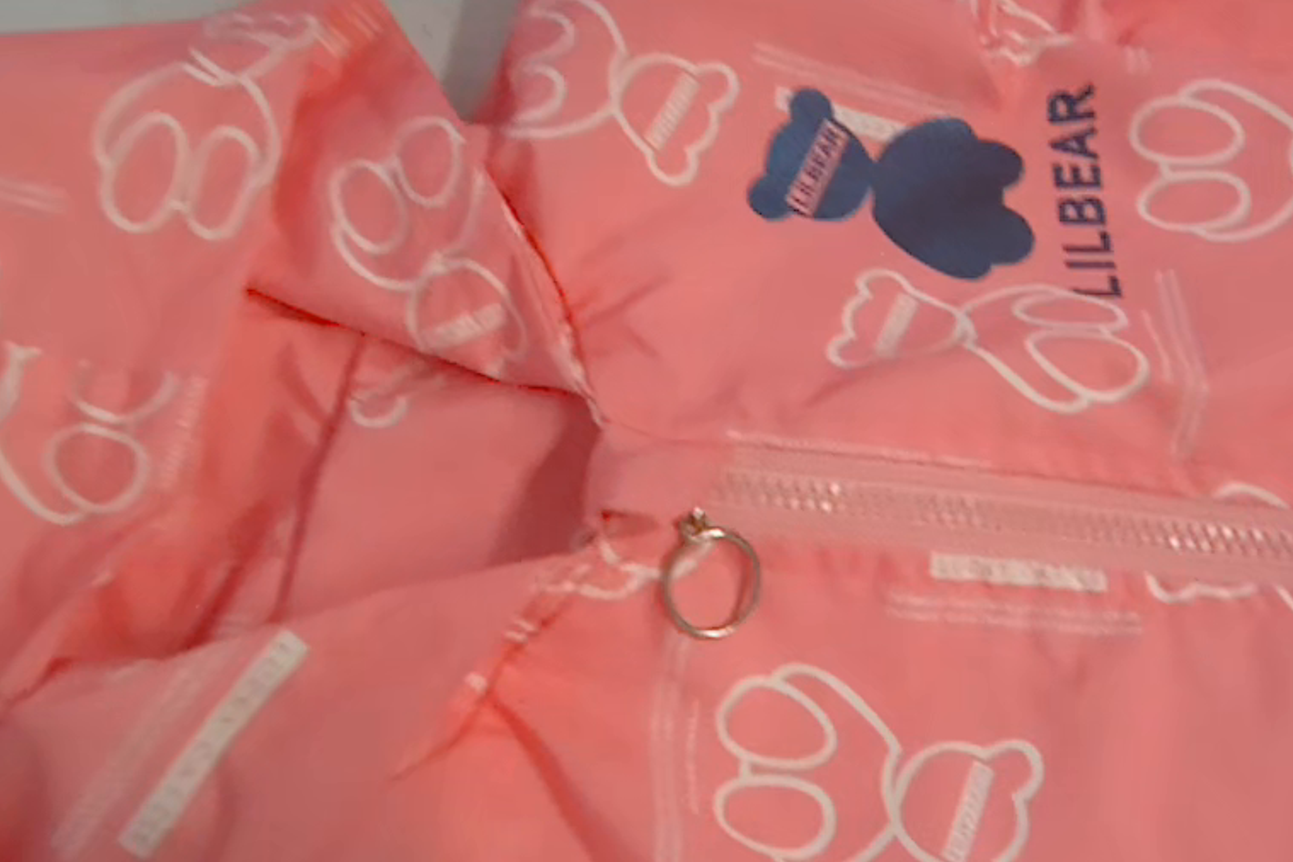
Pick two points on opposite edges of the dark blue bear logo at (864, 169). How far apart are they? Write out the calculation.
Real span ≈ 6.6 cm
Edge pixels: (772, 140), (1028, 221)
Apparent span = √((1028 − 772)² + (221 − 140)²) = 269 px
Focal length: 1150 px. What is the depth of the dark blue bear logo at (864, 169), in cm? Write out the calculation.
Distance = focal length × real span / apparent span = 1150 × 6.6 / 269 = 28.2 cm
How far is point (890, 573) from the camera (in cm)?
24.6
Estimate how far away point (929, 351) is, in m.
0.266
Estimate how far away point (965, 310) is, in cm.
27.1
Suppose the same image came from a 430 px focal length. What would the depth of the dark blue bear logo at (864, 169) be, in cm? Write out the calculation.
Distance = focal length × real span / apparent span = 430 × 6.6 / 269 = 10.6 cm
